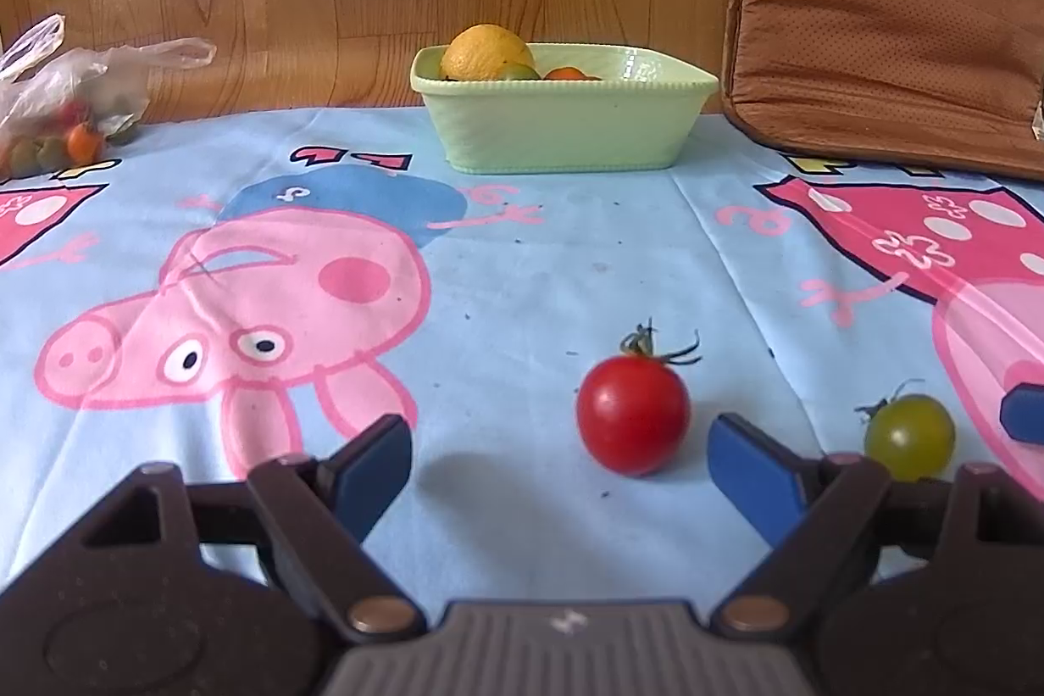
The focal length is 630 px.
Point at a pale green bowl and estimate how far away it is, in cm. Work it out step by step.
Position in the image: (635, 118)
Opposite edges: (428, 110), (703, 105)
Span in pixels = sqrt((703 - 428)**2 + (110 - 105)**2) = 275 px
Actual span ~ 14.8 cm
Depth = focal length * actual span / span in pixels = 630 * 14.8 / 275 = 33.9 cm
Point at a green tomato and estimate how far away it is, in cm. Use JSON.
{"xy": [913, 436], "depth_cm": 14.6}
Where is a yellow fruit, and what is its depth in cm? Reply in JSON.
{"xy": [479, 53], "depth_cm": 37.4}
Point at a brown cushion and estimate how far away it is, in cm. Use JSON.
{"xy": [889, 26], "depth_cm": 47.9}
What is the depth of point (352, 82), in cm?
48.8
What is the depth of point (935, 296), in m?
0.24
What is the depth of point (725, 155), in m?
0.38
